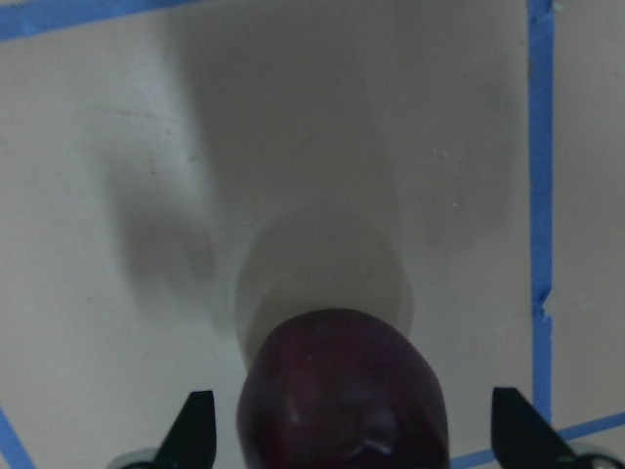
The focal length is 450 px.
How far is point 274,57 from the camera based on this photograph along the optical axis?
0.156 meters

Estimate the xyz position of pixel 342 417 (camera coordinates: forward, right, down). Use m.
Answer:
(0.151, 0.009, 0.061)

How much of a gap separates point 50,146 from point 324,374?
0.124 metres

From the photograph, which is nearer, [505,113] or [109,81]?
[109,81]

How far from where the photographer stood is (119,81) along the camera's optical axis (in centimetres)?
15.2

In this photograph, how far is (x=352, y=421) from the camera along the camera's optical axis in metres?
0.151

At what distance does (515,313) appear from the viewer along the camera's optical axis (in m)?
0.209

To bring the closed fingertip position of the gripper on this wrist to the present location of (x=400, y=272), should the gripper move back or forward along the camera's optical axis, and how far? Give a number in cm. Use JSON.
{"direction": "forward", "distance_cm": 3.3}

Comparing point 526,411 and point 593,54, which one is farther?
point 593,54

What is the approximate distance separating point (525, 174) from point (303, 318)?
0.357ft

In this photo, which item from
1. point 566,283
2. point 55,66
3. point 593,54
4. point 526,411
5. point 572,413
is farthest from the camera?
point 572,413

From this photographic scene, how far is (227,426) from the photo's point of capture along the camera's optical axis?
0.210m

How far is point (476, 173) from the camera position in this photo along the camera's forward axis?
18.2 cm

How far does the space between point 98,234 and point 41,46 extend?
65mm

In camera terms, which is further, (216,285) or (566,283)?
(566,283)

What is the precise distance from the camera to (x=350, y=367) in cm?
16.1

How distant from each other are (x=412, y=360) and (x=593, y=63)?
0.134 m

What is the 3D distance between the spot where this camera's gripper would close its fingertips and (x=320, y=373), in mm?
14

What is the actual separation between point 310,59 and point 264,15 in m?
0.021

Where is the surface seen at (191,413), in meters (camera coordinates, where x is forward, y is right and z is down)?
(0.129, -0.035, 0.051)

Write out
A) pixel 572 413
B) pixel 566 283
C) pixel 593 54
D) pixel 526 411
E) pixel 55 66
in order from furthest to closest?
1. pixel 572 413
2. pixel 566 283
3. pixel 593 54
4. pixel 55 66
5. pixel 526 411

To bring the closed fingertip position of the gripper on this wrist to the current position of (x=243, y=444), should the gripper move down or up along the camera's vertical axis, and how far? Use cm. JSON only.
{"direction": "down", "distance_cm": 1.9}

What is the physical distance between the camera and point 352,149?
0.561ft

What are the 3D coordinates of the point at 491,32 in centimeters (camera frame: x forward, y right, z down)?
(16.3, 6.4, -7.3)

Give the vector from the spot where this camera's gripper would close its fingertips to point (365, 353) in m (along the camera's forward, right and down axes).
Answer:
(0.006, 0.006, -0.014)

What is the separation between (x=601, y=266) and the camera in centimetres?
20.7

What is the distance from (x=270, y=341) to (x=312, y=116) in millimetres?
91
